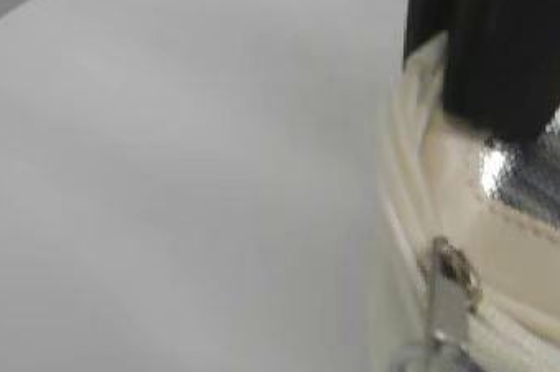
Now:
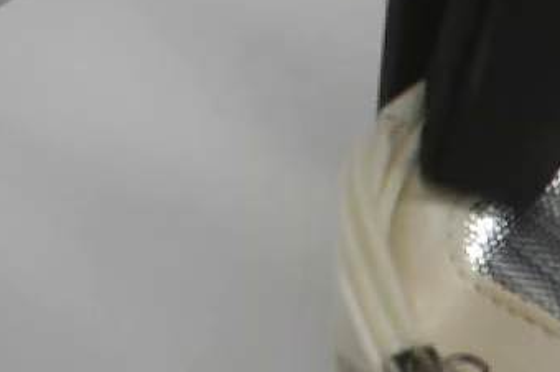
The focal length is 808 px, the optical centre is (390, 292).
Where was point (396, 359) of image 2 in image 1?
[426, 255]
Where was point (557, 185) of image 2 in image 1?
[556, 125]
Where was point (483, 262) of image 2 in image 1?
[495, 189]
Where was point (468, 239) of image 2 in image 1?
[483, 169]
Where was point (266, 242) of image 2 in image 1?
[279, 220]
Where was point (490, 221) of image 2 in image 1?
[500, 155]
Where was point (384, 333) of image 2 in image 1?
[417, 235]
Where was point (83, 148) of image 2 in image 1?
[106, 137]
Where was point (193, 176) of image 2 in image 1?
[210, 162]
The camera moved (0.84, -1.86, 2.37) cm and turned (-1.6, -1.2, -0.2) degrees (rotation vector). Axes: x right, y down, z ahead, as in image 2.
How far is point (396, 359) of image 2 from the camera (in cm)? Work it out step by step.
Match in image 1: (426, 255)
Lens distortion: small
Corrected for the turn = (426, 255) rotated by (1.6, 1.2, 0.2) degrees = (443, 232)
Shift in y = 232 - 359 = -127 px
Pixels from centre = 232 - 292 = -60 px
Depth = (focal length · move down - pixels from centre · move ahead) / shift = (808 · (-1.86) - (-60) · 2.37) / (-127) = (-1502.88 - (-142.2)) / (-127) = -1360.68 / (-127) = 10.7 cm
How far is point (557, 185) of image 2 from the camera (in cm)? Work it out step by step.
Match in image 1: (556, 125)
Lens distortion: small
Corrected for the turn = (556, 125) rotated by (1.6, 1.2, 0.2) degrees = (575, 101)
Shift in y = 101 - 185 = -84 px
Pixels from centre = 101 - 292 = -191 px
Depth = (focal length · move down - pixels from centre · move ahead) / shift = (808 · (-1.86) - (-191) · 2.37) / (-84) = (-1502.88 - (-452.67)) / (-84) = -1050.21 / (-84) = 12.5 cm
